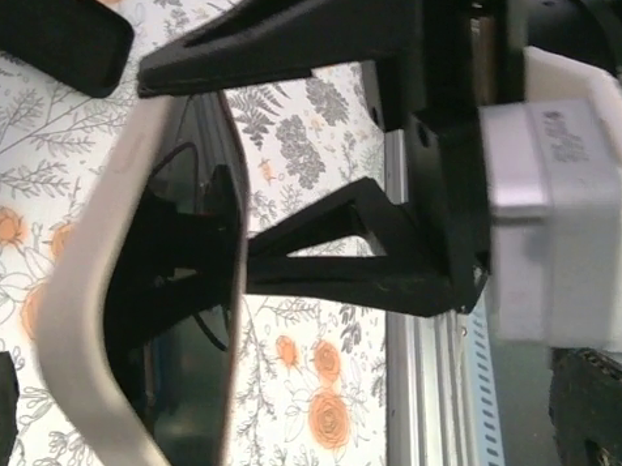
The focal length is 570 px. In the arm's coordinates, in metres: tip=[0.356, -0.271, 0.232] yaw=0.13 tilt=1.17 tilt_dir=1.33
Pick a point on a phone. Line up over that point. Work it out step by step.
Phone: at (139, 315)
Where the gripper would land: (166, 419)
Offset right in the image ~ -0.014 m
Offset up in the image ~ 0.017 m
Image right, in the arm's axes = (cos(yaw), sin(yaw)) = (cos(0.13), sin(0.13)) = (0.992, 0.130)
Image up, in the arm's axes = (-sin(yaw), cos(yaw)) = (-0.130, 0.992)
Move = offset right * image right + offset up * image up = -0.014 * (0.992, 0.130) + 0.017 * (-0.130, 0.992) = (-0.016, 0.015) m
New position = tip + move = (0.356, -0.271) + (-0.016, 0.015) = (0.340, -0.256) m
Distance to move = sqrt((-0.016)**2 + 0.015**2) = 0.022 m
Lined up already (within 0.02 m)? 0.022 >= 0.02, so no
